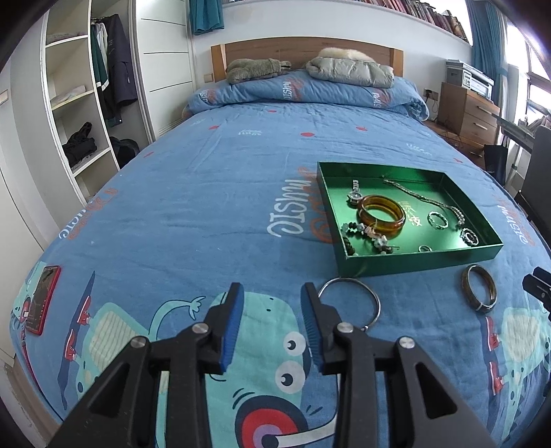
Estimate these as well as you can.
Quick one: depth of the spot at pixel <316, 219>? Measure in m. Approximately 0.293 metres.
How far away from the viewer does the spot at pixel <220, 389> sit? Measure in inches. Approximately 5.9 inches.
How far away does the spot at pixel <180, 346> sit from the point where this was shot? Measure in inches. Approximately 2.5 inches.
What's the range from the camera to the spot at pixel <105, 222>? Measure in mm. Approximately 347 millimetres.
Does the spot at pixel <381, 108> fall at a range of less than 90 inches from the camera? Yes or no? Yes.
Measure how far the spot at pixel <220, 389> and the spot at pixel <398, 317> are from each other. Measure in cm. Approximately 19.1 centimetres.
